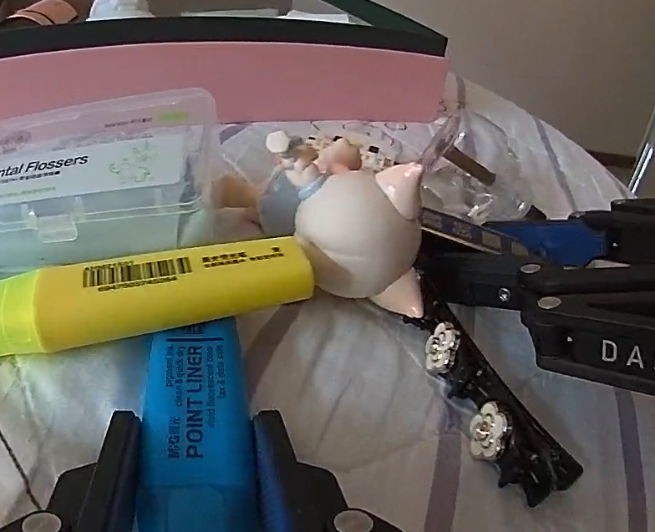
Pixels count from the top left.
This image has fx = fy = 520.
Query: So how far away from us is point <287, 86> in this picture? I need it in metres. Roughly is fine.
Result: around 0.27 metres
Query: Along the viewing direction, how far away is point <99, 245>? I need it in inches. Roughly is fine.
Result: around 5 inches
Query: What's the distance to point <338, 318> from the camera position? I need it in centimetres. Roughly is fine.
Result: around 16 centimetres
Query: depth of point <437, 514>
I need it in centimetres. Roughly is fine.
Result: around 12 centimetres
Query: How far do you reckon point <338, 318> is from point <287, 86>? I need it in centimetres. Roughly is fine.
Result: around 16 centimetres
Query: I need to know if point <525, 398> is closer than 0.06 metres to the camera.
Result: no
